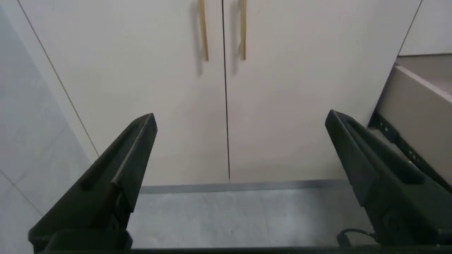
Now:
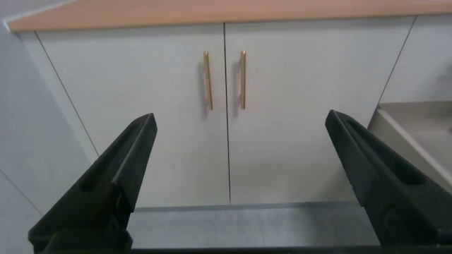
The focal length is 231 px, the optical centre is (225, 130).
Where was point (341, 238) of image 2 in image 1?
[350, 219]
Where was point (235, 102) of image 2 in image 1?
[234, 54]
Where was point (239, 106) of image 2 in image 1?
[238, 59]
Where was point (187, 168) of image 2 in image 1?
[181, 139]
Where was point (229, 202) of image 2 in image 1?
[228, 180]
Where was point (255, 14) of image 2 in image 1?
out of view
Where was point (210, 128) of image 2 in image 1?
[206, 87]
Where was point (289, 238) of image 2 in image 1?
[294, 220]
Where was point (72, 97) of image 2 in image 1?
[48, 47]
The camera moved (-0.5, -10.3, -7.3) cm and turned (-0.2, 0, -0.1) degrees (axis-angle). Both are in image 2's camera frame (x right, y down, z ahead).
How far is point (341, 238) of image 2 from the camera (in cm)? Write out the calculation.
Match in image 1: (350, 219)
Lens distortion: small
Corrected for the turn = (350, 219) rotated by (0.2, 0, 0.1) degrees = (350, 218)
Shift in y = 218 - 238 = -20 px
Pixels from centre = 218 - 130 = 88 px
Depth = (focal length * move down - pixels from centre * move ahead) / shift = (231 * (-10.3) - 88 * (-7.3)) / (-20) = (-2379.3 - (-642.4)) / (-20) = -1736.9 / (-20) = 86.8 cm
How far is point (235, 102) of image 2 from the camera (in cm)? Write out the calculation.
Match in image 1: (234, 54)
Lens distortion: small
Corrected for the turn = (234, 54) rotated by (0.2, 0, 0.1) degrees = (234, 53)
Shift in y = 53 - 102 = -49 px
Pixels from centre = 53 - 130 = -77 px
Depth = (focal length * move down - pixels from centre * move ahead) / shift = (231 * (-10.3) - (-77) * (-7.3)) / (-49) = (-2379.3 - 562.1) / (-49) = -2941.4 / (-49) = 60.0 cm
